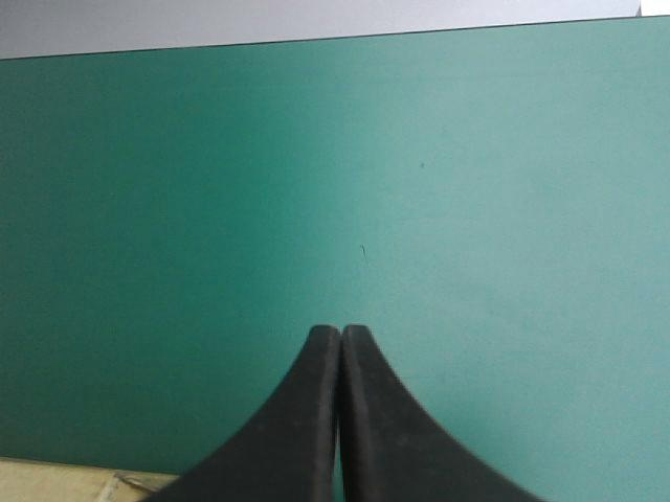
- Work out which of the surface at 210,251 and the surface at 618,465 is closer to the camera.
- the surface at 618,465
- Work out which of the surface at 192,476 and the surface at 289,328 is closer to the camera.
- the surface at 192,476
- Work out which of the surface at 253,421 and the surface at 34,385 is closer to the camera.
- the surface at 253,421
